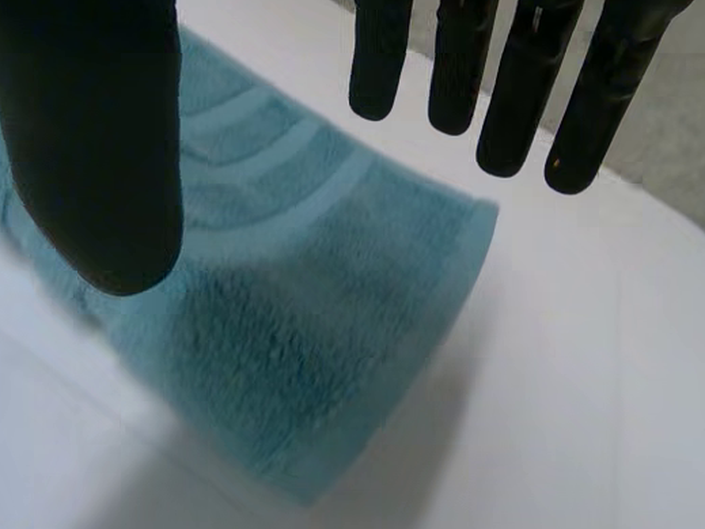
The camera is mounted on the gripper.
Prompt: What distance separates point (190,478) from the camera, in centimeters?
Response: 17.3 centimeters.

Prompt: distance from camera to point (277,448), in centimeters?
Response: 19.0 centimeters.

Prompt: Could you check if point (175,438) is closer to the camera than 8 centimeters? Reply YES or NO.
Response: NO.

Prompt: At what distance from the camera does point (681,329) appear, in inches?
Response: 14.6 inches.

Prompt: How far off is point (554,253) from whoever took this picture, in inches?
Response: 14.6 inches.

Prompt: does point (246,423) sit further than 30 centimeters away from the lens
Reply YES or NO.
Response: NO.

